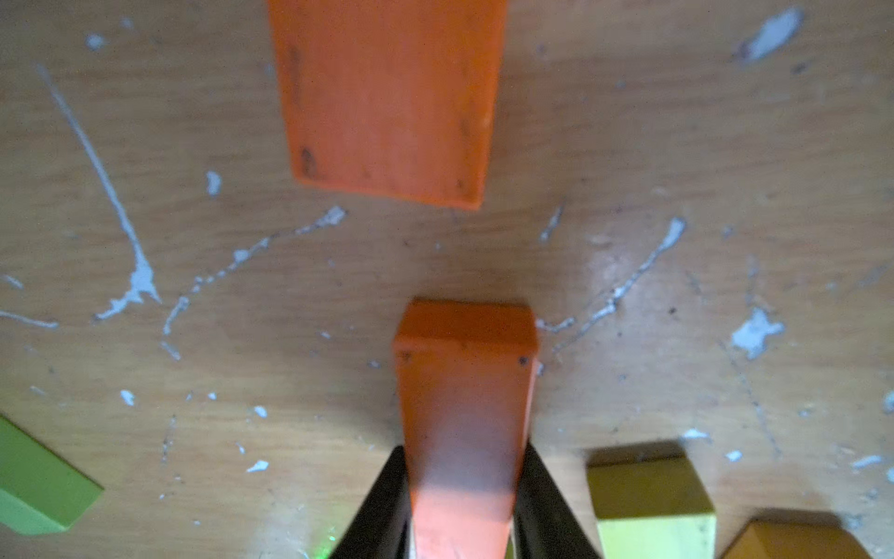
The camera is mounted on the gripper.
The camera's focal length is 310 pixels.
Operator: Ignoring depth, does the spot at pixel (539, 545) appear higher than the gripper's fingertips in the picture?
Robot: no
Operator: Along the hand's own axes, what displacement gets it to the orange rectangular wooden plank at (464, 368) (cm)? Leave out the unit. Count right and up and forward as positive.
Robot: [0.1, 4.5, -1.3]
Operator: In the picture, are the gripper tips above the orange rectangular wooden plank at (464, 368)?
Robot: no
